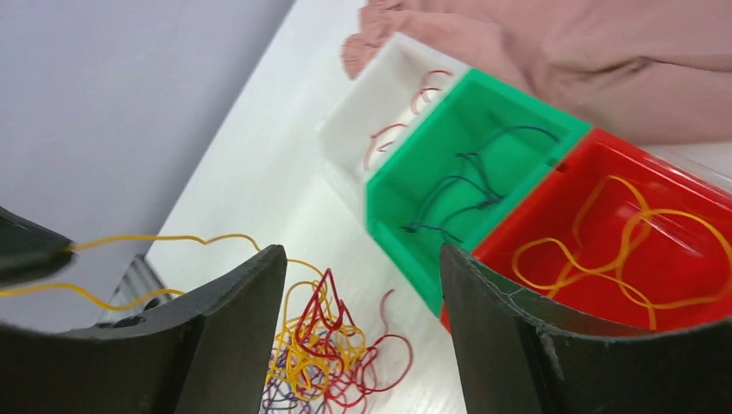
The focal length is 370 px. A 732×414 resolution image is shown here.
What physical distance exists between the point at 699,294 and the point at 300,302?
1.188ft

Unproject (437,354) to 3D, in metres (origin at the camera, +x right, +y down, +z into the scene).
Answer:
(0.065, 0.130, 0.332)

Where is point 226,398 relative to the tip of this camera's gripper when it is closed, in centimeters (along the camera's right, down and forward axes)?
(-3.1, 2.8, -6.2)

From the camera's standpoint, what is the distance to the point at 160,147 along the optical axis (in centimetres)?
71.0

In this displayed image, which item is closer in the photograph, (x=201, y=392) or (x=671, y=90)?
(x=201, y=392)

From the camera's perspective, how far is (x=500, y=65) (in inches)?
13.92

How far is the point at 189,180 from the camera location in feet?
2.36

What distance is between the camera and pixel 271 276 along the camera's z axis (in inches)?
4.94

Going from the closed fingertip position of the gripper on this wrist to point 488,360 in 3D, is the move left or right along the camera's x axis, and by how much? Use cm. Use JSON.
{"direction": "right", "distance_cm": 3.2}

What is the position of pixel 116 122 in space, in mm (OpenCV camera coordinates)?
(-433, -150, 648)

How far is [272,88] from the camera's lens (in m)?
0.67

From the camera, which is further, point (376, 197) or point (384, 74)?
point (384, 74)

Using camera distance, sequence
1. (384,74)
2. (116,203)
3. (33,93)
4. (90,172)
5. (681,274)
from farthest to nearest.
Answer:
(116,203) → (90,172) → (33,93) → (384,74) → (681,274)

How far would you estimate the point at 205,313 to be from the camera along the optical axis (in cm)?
7.9

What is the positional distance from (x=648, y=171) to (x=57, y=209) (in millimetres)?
804

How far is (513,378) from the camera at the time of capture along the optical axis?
0.251 feet

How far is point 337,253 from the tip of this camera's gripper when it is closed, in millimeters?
296

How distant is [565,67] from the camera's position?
33.5 cm

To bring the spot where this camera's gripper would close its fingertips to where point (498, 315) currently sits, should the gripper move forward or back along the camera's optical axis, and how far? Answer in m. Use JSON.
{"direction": "back", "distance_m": 0.066}

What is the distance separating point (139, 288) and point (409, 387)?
1.872 feet

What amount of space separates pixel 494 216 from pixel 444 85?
5.43 inches

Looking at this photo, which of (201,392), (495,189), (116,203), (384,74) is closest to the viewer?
(201,392)

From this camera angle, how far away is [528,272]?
0.970ft

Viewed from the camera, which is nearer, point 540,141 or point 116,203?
point 540,141

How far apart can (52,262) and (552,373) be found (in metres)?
0.18

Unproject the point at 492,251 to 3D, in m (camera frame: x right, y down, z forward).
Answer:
(0.090, 0.030, 0.260)

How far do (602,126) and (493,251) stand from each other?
0.504 ft
